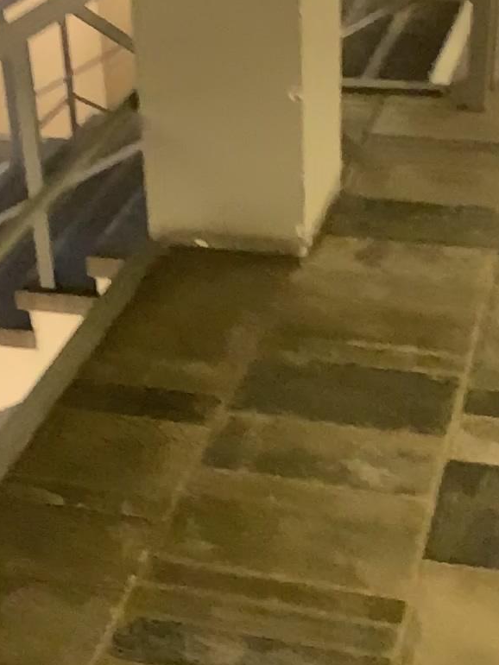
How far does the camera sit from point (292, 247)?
123 inches

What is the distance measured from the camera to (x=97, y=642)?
2.06 m

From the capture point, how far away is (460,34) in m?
4.39

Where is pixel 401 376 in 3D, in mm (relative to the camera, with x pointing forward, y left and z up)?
(2670, -295, -86)

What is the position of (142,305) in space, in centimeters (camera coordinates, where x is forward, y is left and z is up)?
(295, 23, 6)

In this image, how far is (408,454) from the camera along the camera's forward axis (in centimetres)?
244

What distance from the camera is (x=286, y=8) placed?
2.84 meters

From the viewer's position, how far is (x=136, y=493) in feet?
7.78

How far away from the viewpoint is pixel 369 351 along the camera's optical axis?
2761mm

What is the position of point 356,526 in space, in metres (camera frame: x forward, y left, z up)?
(2.28, -0.18, -0.32)

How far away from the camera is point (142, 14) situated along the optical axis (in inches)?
115

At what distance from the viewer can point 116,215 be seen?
4628mm
